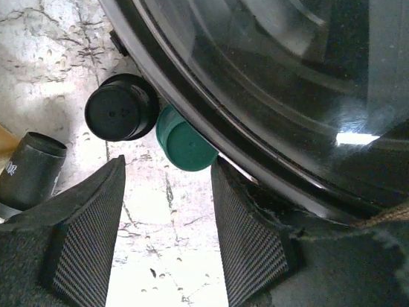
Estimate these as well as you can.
Sideways adjustment for the black capsule located at (121, 106) (meters)? Return JSON. Use signs: + is right.
Answer: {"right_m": -0.017}
Report the distance the black capsule located at (121, 106) lies ahead of the fingertips along the gripper's heading. Give it in meters. Return JSON.
Answer: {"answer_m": 0.010}
